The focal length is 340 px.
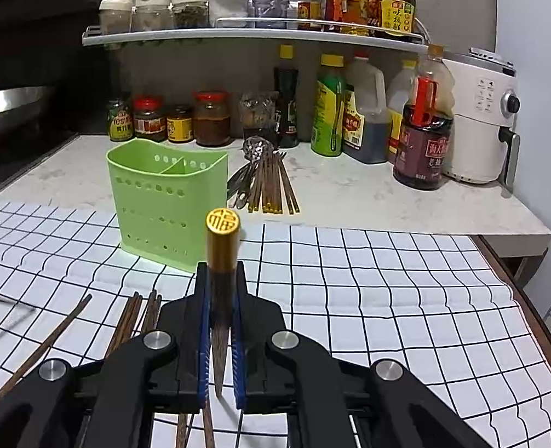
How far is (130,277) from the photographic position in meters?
0.37

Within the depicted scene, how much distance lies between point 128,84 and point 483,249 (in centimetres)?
89.6

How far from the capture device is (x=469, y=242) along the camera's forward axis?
1.662 ft

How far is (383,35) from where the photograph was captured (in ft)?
2.10

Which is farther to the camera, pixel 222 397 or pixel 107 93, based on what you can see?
pixel 107 93

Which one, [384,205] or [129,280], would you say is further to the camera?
[384,205]

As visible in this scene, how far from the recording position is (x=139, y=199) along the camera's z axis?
0.38 meters

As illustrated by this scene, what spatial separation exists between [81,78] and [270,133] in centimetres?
54.6

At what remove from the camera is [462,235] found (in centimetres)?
52.3

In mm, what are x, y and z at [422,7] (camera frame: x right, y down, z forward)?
(410, -535, 686)

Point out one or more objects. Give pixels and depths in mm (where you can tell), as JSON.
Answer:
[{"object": "dark wooden chopstick", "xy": [223, 237], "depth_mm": 91}, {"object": "green holder", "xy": [168, 199], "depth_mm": 362}, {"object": "air fryer", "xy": [479, 122], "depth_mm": 625}, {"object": "wok", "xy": [6, 105]}]

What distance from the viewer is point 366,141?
2.473 feet

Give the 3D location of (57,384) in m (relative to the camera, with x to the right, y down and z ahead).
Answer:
(-0.041, 0.033, 0.051)

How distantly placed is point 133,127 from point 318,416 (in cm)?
91.5

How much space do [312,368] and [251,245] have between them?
0.40m

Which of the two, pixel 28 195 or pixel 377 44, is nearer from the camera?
pixel 28 195

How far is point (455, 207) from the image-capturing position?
61.4 cm

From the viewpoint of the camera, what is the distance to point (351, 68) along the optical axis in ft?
2.38
